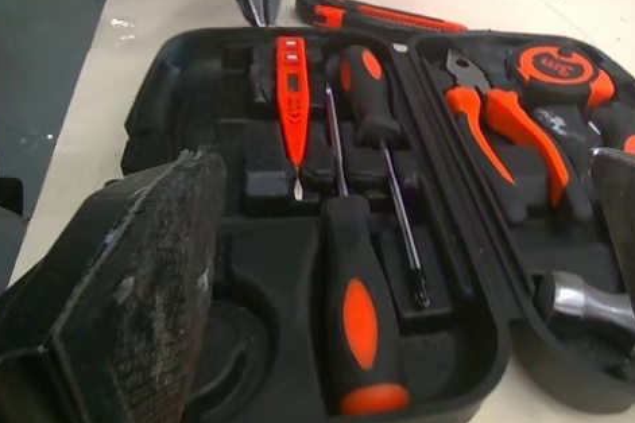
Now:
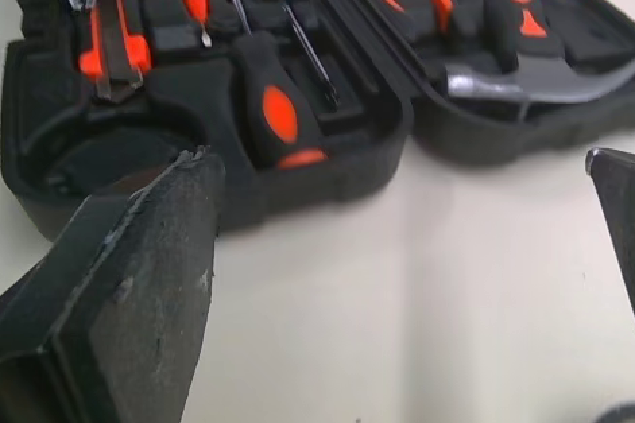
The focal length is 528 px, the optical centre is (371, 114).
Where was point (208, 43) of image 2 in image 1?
[299, 196]
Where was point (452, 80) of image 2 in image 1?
[559, 290]
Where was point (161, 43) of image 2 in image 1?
[251, 189]
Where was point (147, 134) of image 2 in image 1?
[220, 312]
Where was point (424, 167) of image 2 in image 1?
[518, 398]
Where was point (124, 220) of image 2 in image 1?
on the gripper
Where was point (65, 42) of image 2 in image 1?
hidden
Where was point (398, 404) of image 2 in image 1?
out of view
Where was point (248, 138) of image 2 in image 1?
[322, 340]
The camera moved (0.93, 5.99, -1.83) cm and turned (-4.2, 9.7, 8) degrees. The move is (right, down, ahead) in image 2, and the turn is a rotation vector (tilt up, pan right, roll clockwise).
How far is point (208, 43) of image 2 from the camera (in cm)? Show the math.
Match in image 1: (299, 196)
Lens distortion: small
Corrected for the turn = (299, 196) rotated by (4.2, -9.7, -8) degrees = (216, 175)
Parallax in y = 175 - 43 = 132 px
Pixels from centre = 175 - 114 = 61 px
Depth = (focal length * move down - pixels from centre * move ahead) / parallax = (528 * 5.99 - 61 * (-1.83)) / 132 = (3162.72 - (-111.63)) / 132 = 3274.35 / 132 = 24.8 cm
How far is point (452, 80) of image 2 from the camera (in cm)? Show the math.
Match in image 1: (559, 290)
Lens distortion: small
Corrected for the turn = (559, 290) rotated by (4.2, -9.7, -8) degrees = (479, 221)
Parallax in y = 221 - 80 = 141 px
Pixels from centre = 221 - 114 = 107 px
Depth = (focal length * move down - pixels from centre * move ahead) / parallax = (528 * 5.99 - 107 * (-1.83)) / 141 = (3162.72 - (-195.81)) / 141 = 3358.53 / 141 = 23.8 cm
